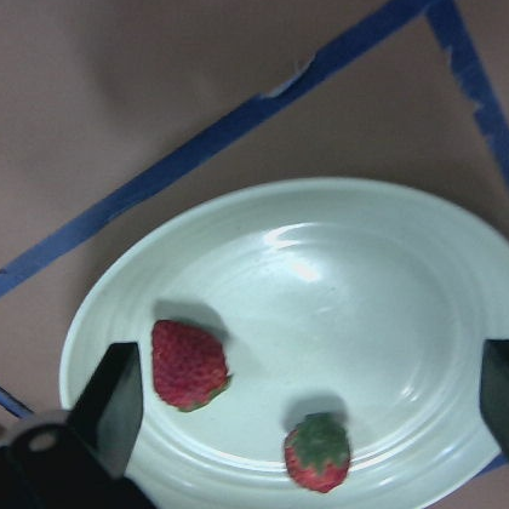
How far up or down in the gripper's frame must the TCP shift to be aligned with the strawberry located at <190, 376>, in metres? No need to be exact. Down 0.04 m.
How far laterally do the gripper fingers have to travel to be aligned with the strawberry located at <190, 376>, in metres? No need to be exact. Left 0.04 m.
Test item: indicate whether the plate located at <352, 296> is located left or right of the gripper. Right.
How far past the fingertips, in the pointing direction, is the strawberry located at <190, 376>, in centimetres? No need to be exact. 5 cm.
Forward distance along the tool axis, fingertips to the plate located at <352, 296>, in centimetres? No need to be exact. 8 cm.
